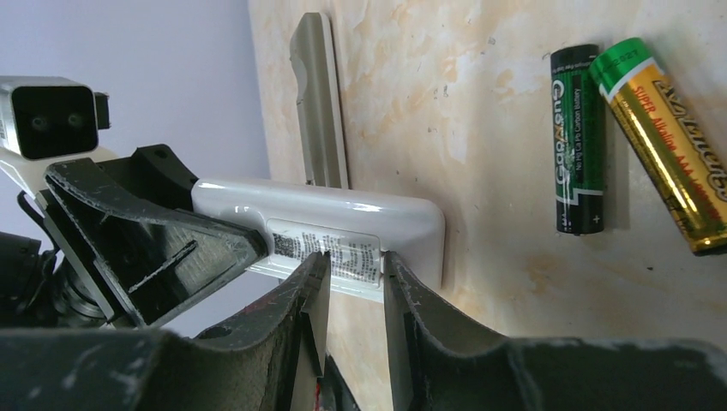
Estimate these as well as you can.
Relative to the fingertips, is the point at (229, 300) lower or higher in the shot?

The point at (229, 300) is lower in the shot.

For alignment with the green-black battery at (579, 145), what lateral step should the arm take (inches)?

The horizontal offset in the image from the tool tip to the green-black battery at (579, 145) is 2.1 inches to the right.

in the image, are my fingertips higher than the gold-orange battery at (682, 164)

No.

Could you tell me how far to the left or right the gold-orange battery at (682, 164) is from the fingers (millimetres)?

Taken left-right from the claw, the gold-orange battery at (682, 164) is located 60 millimetres to the right.

